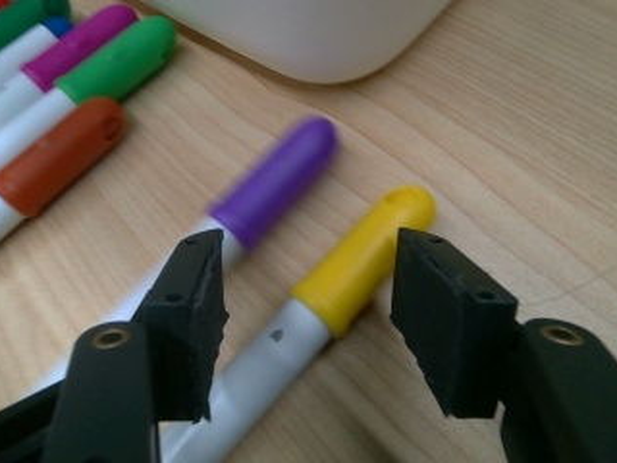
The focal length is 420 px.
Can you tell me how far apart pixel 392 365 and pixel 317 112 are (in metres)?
0.086

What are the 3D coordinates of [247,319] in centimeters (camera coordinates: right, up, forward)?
(-1.7, -2.5, 11.8)

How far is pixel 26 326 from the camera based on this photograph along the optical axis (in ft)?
0.385

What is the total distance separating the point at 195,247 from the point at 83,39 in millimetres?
116

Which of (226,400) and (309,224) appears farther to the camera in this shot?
(309,224)

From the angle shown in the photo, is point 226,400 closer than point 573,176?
Yes

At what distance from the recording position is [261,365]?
10.6cm

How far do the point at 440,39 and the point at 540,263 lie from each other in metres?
0.090

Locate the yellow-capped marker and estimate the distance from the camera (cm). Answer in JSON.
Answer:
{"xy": [361, 259], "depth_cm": 11.6}

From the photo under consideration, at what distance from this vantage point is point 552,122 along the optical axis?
0.468 ft

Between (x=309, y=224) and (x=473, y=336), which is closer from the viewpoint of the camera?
(x=473, y=336)

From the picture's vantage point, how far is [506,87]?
0.149 m

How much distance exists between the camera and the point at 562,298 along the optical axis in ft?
0.390

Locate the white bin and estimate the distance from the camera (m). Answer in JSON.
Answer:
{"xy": [299, 33], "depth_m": 0.120}

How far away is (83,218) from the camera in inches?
5.19

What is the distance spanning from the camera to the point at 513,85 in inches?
5.89

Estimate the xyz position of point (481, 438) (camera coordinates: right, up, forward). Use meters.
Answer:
(0.042, -0.050, 0.105)

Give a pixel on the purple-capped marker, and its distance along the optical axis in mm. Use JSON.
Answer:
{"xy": [274, 180], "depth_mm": 124}

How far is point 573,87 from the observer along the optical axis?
0.148 m

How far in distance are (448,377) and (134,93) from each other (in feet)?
0.469
